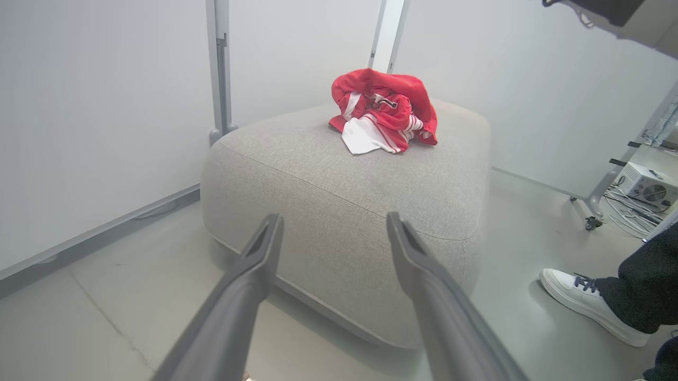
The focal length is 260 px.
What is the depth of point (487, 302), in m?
0.710
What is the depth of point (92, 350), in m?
0.462
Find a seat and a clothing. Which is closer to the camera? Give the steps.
Seat: at (339, 211), depth: about 41.2 cm
Clothing: at (384, 108), depth: about 51.8 cm
Compare the depths: 41.2 < 51.8
Closer: seat
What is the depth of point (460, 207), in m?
0.419
